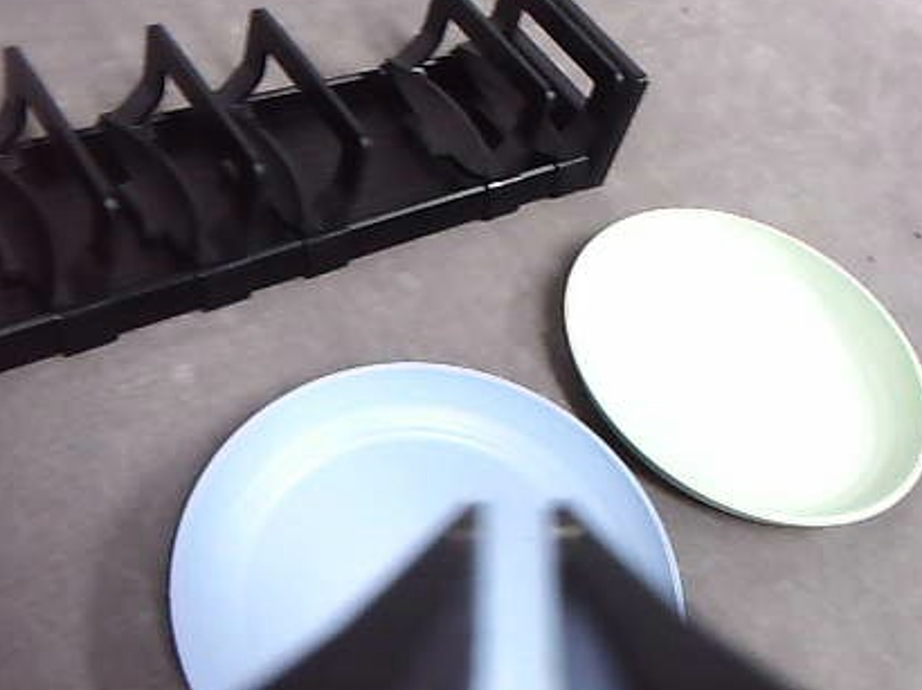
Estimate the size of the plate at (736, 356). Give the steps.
True size ≈ 20.1 cm
Opposite edges: (580, 257), (915, 480)
Size in pixels = √((915 − 580)² + (480 − 257)²) = 402 px
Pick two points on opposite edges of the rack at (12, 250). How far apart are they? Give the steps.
True size ≈ 12.1 cm
Opposite edges: (169, 35), (253, 289)
Size in pixels = √((253 − 169)² + (289 − 35)²) = 268 px
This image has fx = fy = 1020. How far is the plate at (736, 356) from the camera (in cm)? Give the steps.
Distance = focal length × true size / size in pixels = 1020 × 20.1 / 402 = 51.0 cm
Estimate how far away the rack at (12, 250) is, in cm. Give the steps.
Distance = focal length × true size / size in pixels = 1020 × 12.1 / 268 = 46.1 cm
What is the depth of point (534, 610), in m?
0.417
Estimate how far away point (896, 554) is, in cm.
49.2
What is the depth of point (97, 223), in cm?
44.3
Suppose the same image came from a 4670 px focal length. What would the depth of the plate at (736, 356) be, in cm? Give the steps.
Distance = focal length × true size / size in pixels = 4670 × 20.1 / 402 = 233.5 cm
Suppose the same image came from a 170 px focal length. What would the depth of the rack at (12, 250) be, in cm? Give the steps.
Distance = focal length × true size / size in pixels = 170 × 12.1 / 268 = 7.7 cm
